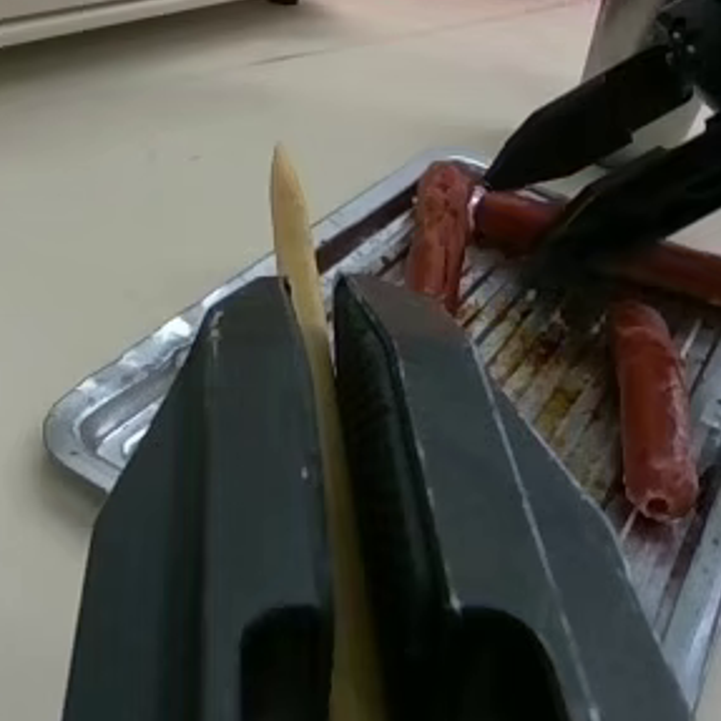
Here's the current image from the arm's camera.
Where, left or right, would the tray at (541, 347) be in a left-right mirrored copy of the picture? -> Left
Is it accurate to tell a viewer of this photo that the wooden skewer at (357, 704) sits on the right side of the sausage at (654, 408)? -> No
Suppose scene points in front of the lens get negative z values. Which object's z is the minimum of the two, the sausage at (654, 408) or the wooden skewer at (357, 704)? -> The sausage
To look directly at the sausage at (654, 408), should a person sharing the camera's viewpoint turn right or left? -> Right
